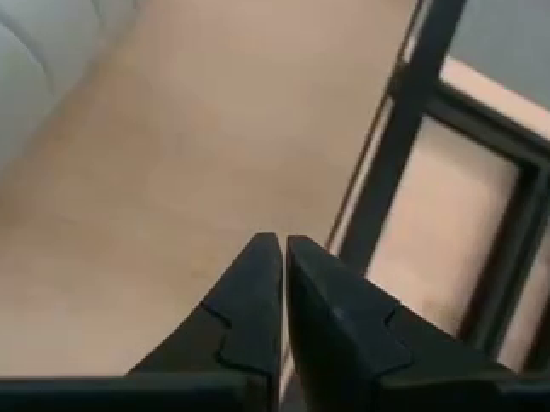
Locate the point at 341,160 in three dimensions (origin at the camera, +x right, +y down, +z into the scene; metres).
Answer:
(0.024, -0.017, 0.203)

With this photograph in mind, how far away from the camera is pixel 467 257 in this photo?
382mm

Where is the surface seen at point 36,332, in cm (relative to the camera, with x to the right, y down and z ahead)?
(-7.8, 4.1, 17.9)

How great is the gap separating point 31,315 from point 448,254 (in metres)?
0.28

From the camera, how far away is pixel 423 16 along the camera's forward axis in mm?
182

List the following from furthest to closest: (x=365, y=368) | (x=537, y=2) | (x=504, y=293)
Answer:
(x=537, y=2)
(x=504, y=293)
(x=365, y=368)

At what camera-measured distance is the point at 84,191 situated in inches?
7.13

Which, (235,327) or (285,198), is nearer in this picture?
(235,327)

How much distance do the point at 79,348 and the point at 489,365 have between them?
0.15 meters

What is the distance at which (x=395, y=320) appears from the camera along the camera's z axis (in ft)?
0.24

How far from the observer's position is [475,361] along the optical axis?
0.208ft

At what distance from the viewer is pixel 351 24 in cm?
20.4

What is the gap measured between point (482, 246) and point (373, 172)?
24.2 centimetres

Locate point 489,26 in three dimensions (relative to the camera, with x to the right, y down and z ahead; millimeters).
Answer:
(535, -450, 1385)

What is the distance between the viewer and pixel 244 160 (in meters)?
0.19

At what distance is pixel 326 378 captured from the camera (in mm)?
78

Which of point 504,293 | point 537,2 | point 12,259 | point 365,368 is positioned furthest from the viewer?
point 537,2

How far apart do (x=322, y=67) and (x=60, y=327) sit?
0.13m

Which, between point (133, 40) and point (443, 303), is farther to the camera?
point (443, 303)

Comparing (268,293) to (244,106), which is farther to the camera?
(244,106)

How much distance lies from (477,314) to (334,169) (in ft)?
0.71

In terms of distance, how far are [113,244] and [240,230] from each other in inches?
1.71

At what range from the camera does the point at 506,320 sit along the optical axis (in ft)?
1.20
